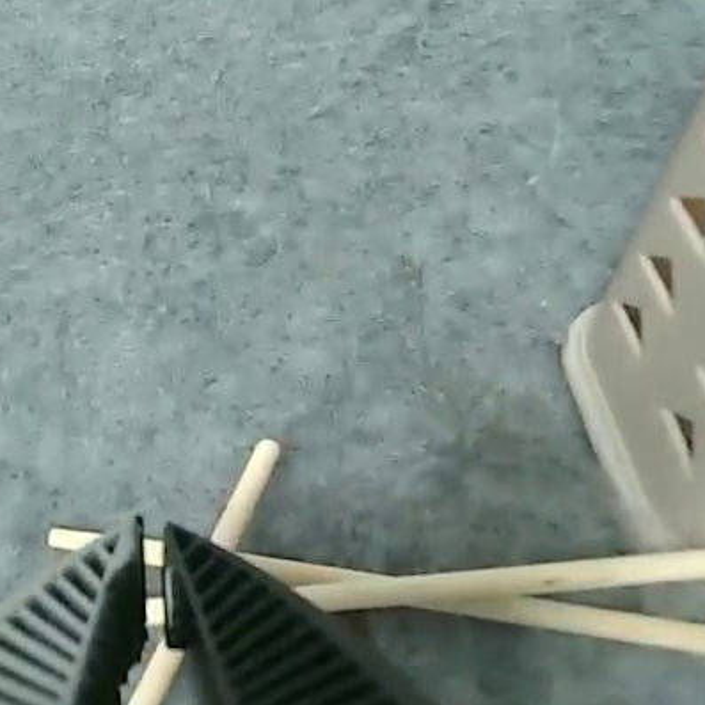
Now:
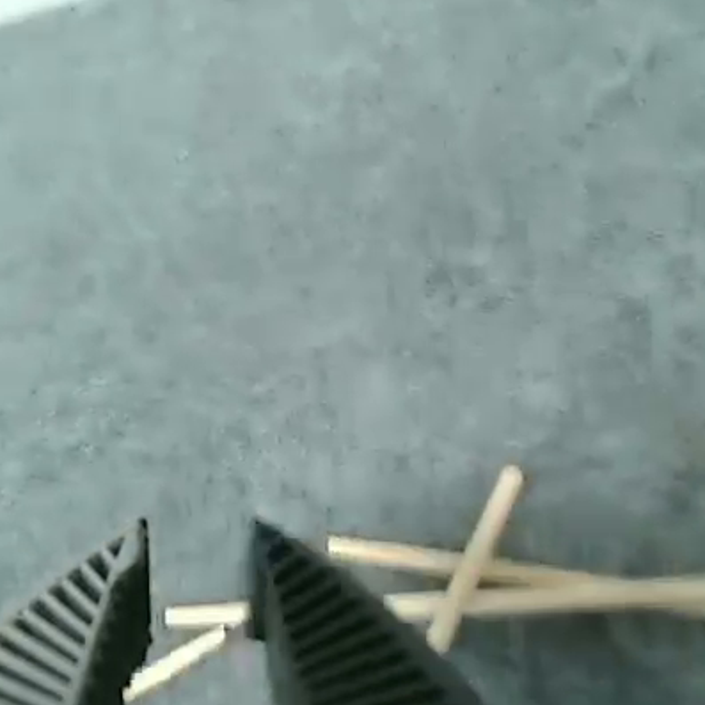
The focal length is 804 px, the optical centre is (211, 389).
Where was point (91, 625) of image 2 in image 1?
on the gripper
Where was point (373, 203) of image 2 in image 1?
[138, 138]
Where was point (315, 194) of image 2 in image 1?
[71, 123]
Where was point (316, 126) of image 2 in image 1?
[79, 48]
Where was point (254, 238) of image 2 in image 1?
out of view
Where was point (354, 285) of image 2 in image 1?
[108, 228]
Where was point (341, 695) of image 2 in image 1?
on the gripper
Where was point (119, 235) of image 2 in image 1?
out of view
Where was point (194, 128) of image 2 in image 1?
out of view
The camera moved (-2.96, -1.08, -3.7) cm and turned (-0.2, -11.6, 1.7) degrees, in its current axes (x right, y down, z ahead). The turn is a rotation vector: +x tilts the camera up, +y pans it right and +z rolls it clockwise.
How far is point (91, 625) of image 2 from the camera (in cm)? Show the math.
Match in image 1: it moves with the camera, so can't triangulate
Estimated depth ≈ 10.1 cm
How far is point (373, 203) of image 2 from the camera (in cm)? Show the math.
Match in image 1: (138, 138)
Lens distortion: small
Corrected for the turn = (138, 138) rotated by (0.2, 11.6, -1.7) degrees = (294, 134)
Shift in x = 294 − 373 = -79 px
Pixels from centre = 294 − 211 = 83 px
Depth = (focal length × move right − pixels from centre × move ahead) ÷ shift = (804 × (-2.96) − 83 × (-3.7)) ÷ (-79) = (-2379.84 − (-307.1)) ÷ (-79) = -2072.74 ÷ (-79) = 26.2 cm
